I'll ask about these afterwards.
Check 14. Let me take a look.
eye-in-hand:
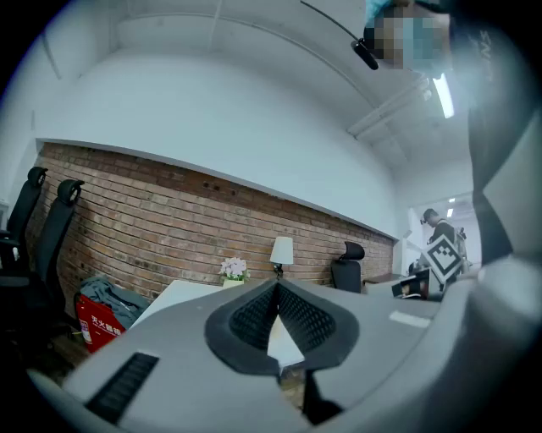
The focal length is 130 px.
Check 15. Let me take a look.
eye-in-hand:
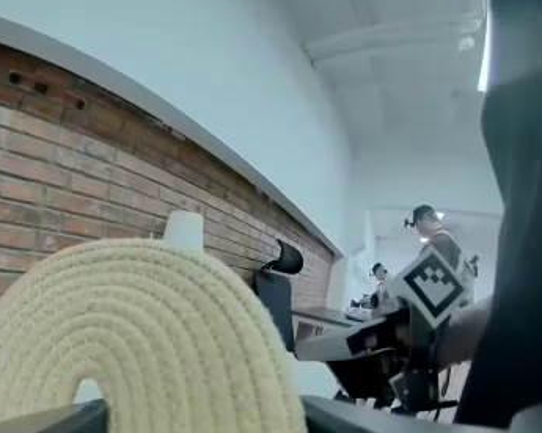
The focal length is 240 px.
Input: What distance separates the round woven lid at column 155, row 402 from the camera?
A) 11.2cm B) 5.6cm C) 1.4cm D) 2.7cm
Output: B
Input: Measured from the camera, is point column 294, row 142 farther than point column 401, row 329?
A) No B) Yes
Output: B
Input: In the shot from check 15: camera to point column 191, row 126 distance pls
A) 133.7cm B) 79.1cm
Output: B
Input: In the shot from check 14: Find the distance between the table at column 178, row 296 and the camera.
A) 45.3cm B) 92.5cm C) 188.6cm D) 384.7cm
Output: A
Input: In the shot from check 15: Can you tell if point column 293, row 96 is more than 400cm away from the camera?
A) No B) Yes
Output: A
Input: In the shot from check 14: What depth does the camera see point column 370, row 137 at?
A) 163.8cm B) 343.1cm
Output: A
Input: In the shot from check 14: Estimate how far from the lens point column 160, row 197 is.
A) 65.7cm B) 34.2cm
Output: A
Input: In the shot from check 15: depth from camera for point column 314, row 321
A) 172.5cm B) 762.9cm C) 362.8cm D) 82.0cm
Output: A
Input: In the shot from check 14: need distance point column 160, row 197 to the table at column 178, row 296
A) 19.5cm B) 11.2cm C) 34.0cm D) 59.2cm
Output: D
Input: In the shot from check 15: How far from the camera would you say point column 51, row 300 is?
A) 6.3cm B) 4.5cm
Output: A
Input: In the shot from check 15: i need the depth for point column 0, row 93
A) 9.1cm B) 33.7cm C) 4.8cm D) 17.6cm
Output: B
